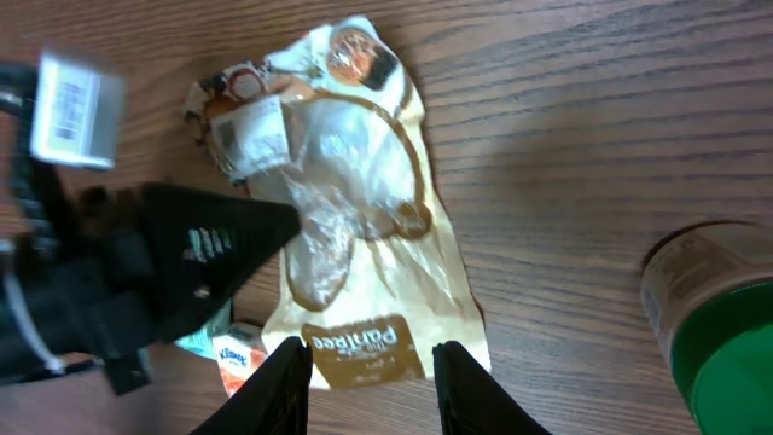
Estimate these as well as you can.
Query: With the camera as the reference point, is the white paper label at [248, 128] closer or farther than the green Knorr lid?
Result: Farther
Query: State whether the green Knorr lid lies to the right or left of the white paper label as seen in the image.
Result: Right
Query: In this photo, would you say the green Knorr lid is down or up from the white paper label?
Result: Down
